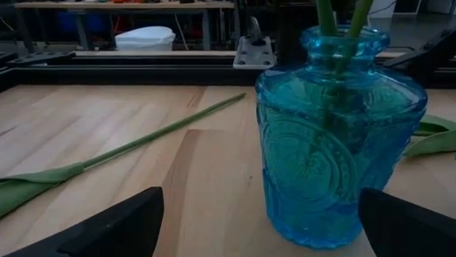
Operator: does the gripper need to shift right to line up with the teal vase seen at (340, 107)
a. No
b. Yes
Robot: b.
